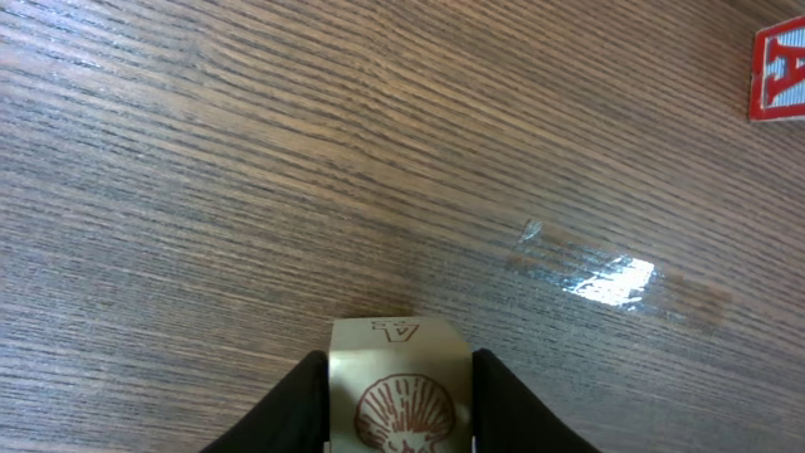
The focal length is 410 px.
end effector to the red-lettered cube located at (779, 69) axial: 2.7 in.
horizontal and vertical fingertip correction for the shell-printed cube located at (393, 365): Left: 0.1 in and up: 0.4 in.
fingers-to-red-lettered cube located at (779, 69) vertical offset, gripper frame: Up: 2.4 in.
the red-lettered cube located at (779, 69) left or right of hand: Right.
